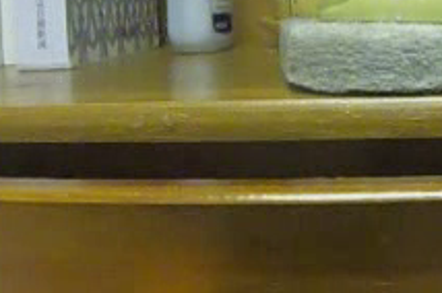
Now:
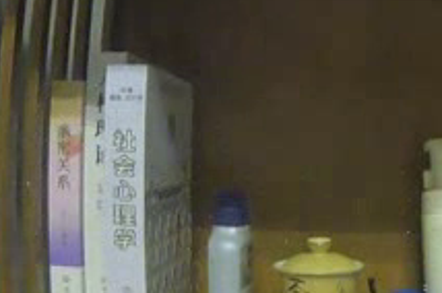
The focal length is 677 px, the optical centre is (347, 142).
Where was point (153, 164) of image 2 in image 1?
out of view
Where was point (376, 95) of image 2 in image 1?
out of view
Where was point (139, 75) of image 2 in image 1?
out of view
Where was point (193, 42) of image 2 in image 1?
out of view
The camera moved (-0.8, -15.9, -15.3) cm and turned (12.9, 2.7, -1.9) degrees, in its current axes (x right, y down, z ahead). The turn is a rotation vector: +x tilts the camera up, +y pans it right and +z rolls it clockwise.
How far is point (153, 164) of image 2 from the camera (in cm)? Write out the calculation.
Match in image 1: out of view, so can't triangulate
Depth ~ 51.0 cm
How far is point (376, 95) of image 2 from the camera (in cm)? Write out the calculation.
Match in image 1: out of view, so can't triangulate
Depth ~ 71.1 cm
